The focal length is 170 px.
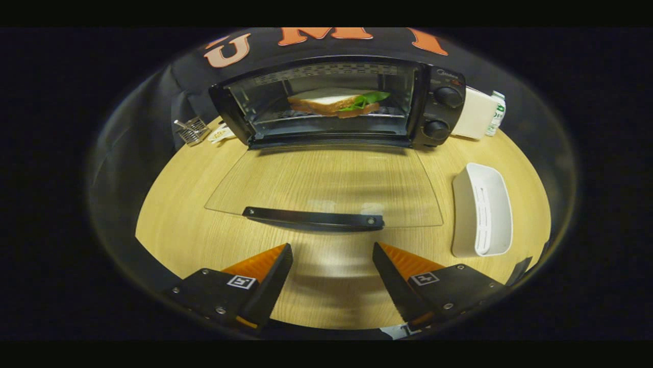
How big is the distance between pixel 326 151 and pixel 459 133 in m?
0.279

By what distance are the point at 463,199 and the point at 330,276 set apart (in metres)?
0.193

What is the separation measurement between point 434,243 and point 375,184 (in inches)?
4.80

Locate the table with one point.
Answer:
(173,214)

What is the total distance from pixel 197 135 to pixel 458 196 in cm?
75.0

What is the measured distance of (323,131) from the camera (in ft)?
0.891

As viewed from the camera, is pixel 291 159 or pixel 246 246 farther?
pixel 291 159

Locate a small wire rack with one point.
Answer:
(191, 130)

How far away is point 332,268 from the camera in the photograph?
0.166 m

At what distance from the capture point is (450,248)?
0.498 feet

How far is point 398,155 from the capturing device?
254mm

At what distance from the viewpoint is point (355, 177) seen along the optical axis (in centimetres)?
24.0

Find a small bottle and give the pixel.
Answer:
(498,113)

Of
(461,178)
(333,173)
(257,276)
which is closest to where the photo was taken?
(257,276)

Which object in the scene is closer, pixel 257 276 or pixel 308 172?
pixel 257 276

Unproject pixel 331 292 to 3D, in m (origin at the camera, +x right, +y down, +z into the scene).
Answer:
(0.001, 0.124, 0.148)

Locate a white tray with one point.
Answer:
[482, 212]

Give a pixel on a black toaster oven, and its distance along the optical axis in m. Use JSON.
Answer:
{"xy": [433, 110], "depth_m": 0.165}

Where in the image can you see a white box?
[475, 115]

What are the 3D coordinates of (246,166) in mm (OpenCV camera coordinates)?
(-165, -53, 294)

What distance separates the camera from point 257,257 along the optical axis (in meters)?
0.118

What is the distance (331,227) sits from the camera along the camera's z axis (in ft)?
0.620

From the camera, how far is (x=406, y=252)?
121 millimetres
